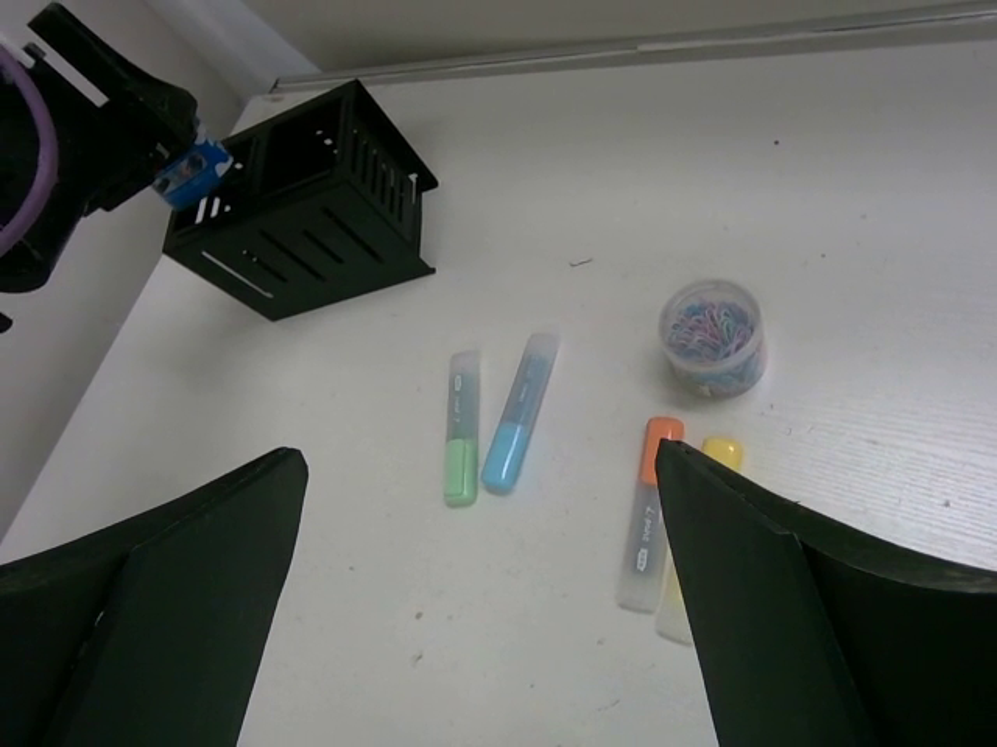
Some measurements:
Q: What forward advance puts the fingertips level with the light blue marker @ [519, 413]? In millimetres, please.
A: I'd say 180 mm.
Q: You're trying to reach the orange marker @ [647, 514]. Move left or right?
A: I'd say right.
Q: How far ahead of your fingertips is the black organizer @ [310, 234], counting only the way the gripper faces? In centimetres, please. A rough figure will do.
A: 32 cm along the approach axis.
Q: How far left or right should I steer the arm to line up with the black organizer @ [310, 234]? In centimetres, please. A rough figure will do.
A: 15 cm left, roughly.
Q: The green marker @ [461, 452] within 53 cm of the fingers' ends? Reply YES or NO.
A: YES
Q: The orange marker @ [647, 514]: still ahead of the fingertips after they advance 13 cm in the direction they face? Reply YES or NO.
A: NO
